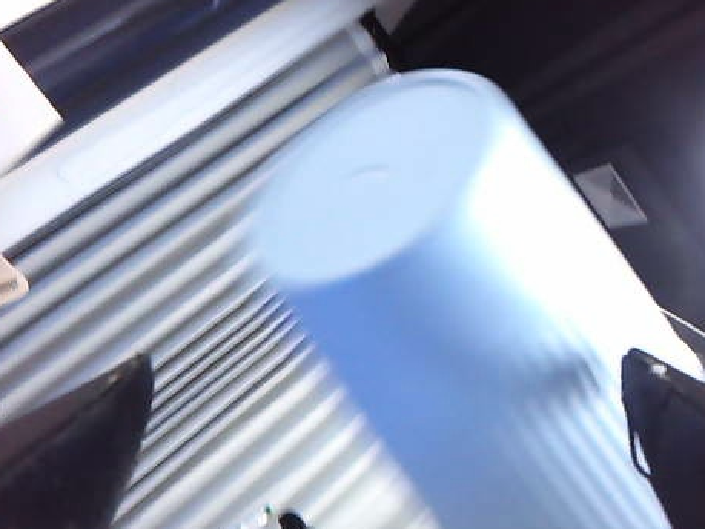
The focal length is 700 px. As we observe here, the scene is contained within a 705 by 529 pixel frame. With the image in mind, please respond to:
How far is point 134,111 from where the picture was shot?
2.243m

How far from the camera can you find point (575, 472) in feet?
0.409

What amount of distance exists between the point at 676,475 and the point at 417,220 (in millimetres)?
57

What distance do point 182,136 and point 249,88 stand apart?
27.3cm

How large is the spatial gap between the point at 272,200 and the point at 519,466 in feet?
0.233

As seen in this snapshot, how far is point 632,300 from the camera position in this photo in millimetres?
133

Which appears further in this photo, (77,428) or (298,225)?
(298,225)

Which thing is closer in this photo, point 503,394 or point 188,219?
point 503,394

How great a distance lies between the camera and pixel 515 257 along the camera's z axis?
121 mm

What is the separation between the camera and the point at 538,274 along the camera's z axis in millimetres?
122

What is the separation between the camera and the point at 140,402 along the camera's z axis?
119mm

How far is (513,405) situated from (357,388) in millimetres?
29

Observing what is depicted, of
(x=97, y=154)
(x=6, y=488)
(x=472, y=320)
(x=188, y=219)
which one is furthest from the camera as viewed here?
(x=188, y=219)

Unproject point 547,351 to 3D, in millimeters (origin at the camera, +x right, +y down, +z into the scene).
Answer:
(34, 15, 121)

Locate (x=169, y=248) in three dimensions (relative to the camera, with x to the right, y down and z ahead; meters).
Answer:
(-0.622, -0.056, 2.418)

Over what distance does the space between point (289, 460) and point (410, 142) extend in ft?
8.529

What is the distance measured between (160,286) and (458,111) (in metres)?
2.391

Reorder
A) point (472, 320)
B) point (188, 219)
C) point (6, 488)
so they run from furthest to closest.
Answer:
point (188, 219), point (472, 320), point (6, 488)

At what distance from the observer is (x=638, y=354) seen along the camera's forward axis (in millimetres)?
120

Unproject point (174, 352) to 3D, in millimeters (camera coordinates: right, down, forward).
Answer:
(-613, 304, 2463)

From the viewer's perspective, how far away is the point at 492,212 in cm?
12.0

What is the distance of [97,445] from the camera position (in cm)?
10.7

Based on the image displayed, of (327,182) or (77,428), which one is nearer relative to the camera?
(77,428)
